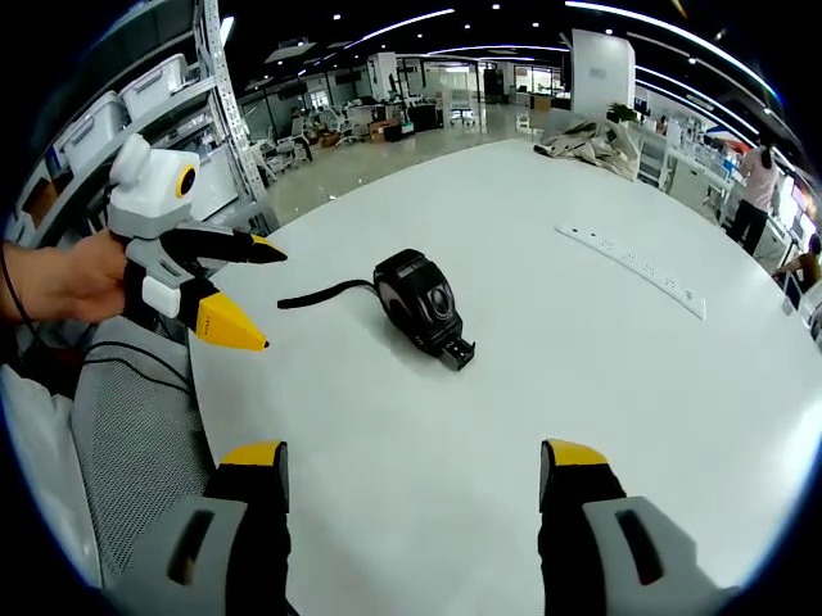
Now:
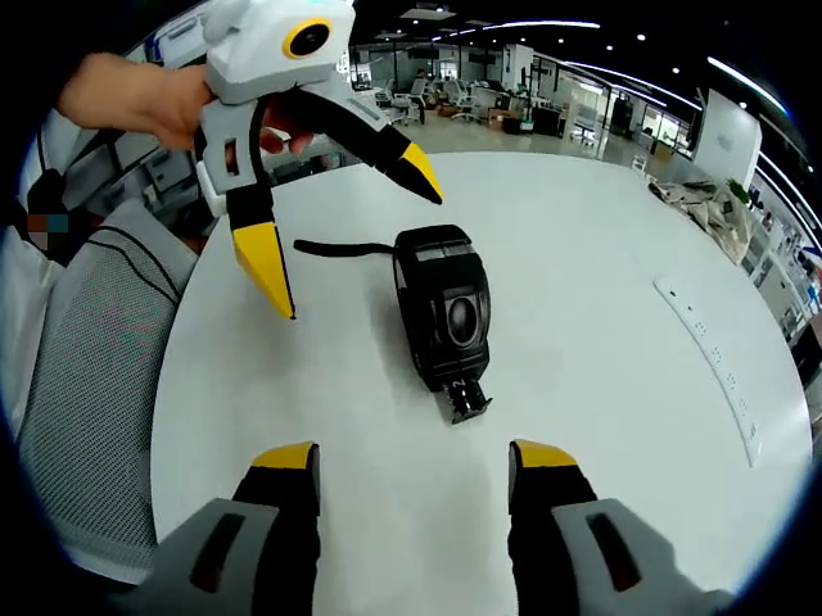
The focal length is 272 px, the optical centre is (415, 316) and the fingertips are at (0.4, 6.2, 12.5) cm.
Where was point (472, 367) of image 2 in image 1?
[454, 330]
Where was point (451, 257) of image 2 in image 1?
[418, 268]
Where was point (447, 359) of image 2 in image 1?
[438, 330]
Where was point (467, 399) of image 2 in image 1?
[460, 350]
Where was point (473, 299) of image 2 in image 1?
[441, 287]
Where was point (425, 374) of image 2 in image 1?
[427, 346]
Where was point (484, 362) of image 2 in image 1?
[460, 324]
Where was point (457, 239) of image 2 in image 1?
[417, 256]
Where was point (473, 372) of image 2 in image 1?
[456, 333]
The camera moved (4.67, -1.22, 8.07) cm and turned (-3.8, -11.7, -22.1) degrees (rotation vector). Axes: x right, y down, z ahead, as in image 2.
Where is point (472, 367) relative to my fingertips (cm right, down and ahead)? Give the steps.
Same point in image 1: (454, 330)
Lens distortion: small
With the camera's turn undone = (454, 330) rotated by (3.8, 11.7, 22.1) degrees = (506, 338)
Shift in x = 506 - 472 = 34 px
Pixels from centre = 506 - 415 = 91 px
Depth = (focal length · move right - pixels from centre · move ahead) / shift = (272 · 4.67 - 91 · 8.07) / 34 = (1270.24 - 734.37) / 34 = 535.87 / 34 = 15.8 cm
Right of the camera = (x - centre x) · depth / focal length = (472 - 415) · 15.8 / 272 = 3.3 cm
Down from the camera = (y - centre y) · depth / focal length = (367 - 316) · 15.8 / 272 = 3.0 cm
From the fingertips = (right, down, depth) - fingertips = (3.3, 3.0, 15.8) - (0.4, 6.2, 12.5) = (2.9, -3.2, 3.3) cm
Would the fingertips close on that exact spot? no
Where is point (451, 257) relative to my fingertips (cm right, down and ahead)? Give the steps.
Same point in image 1: (418, 268)
Lens distortion: small
With the camera's turn undone = (418, 268) rotated by (3.8, 11.7, 22.1) degrees = (496, 264)
Shift in x = 496 - 451 = 45 px
Pixels from centre = 496 - 415 = 81 px
Depth = (focal length · move right - pixels from centre · move ahead) / shift = (272 · 4.67 - 81 · 8.07) / 45 = (1270.24 - 653.67) / 45 = 616.57 / 45 = 13.7 cm
Right of the camera = (x - centre x) · depth / focal length = (451 - 415) · 13.7 / 272 = 1.8 cm
Down from the camera = (y - centre y) · depth / focal length = (257 - 316) · 13.7 / 272 = -3.0 cm
From the fingertips = (right, down, depth) - fingertips = (1.8, -3.0, 13.7) - (0.4, 6.2, 12.5) = (1.4, -9.2, 1.2) cm
Would the fingertips close on that exact spot? no
